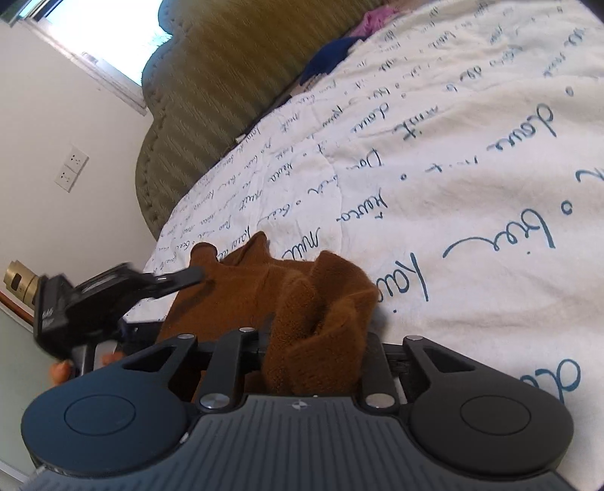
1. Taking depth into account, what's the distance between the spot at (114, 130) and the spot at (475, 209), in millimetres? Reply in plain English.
The spot at (114, 130) and the spot at (475, 209) sit about 1253 millimetres from each other.
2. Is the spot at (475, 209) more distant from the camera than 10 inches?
no
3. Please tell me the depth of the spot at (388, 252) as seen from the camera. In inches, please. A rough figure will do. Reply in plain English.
Looking through the camera, the spot at (388, 252) is about 6 inches away.
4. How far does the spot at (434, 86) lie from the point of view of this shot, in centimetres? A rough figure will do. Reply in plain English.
Looking through the camera, the spot at (434, 86) is about 20 centimetres away.
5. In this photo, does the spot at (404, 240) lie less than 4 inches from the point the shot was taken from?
no
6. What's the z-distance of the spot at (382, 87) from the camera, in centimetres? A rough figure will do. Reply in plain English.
From the viewpoint of this photo, the spot at (382, 87) is 27 centimetres away.
